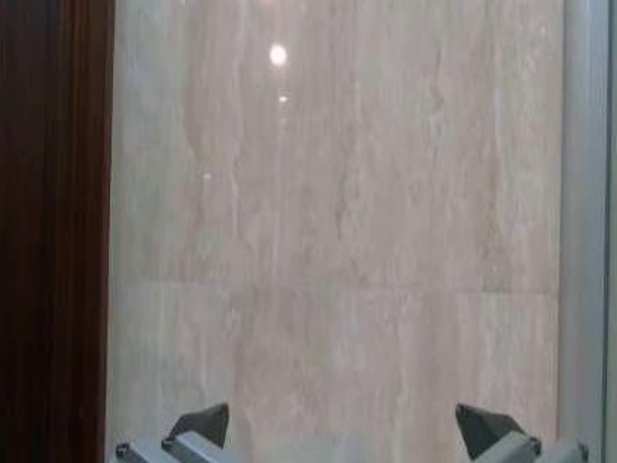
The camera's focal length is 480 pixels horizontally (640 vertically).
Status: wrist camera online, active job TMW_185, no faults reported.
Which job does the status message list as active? The active job is TMW_185.
camera to the point at pixel [345, 194] distance pls
A rough figure will do. It's roughly 539 millimetres from the lens.
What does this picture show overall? Two gripper fingers are seen in front of a glossy beige tiled surface, with dark brown wood on the left and a grey strip on the right.
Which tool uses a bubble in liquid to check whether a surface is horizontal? A spirit level
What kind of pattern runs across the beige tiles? They have a streaky, marble-like pattern of veins.
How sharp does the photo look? It looks rather soft, with little fine detail.
Distance from the surface at [391, 350] to the surface at [613, 102]? A rough figure will do. approx 321 millimetres
